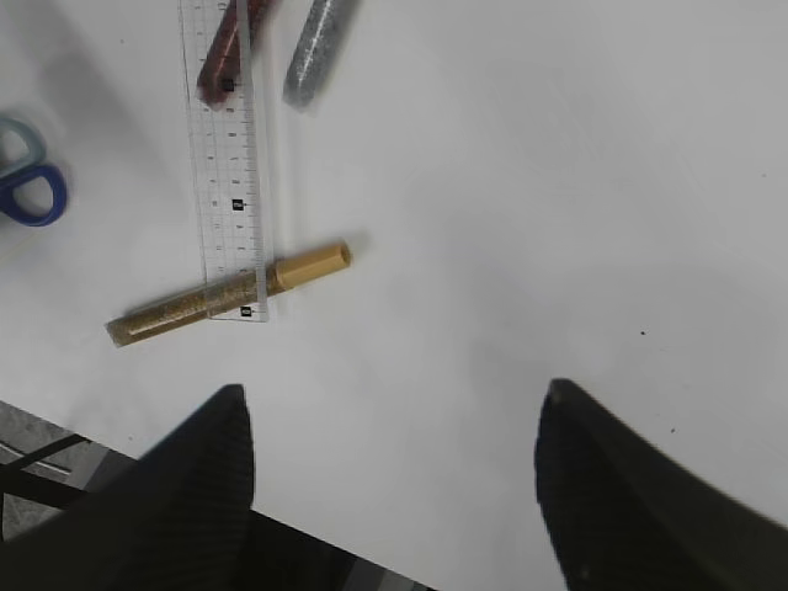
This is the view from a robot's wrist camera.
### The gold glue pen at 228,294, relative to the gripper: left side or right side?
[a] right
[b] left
[b]

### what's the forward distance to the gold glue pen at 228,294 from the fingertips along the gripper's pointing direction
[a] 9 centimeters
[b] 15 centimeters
[b]

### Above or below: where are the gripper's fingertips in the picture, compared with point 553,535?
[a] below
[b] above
[b]

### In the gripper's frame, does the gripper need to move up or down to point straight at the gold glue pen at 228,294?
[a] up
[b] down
[b]

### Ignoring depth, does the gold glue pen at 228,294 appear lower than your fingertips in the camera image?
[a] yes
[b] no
[b]

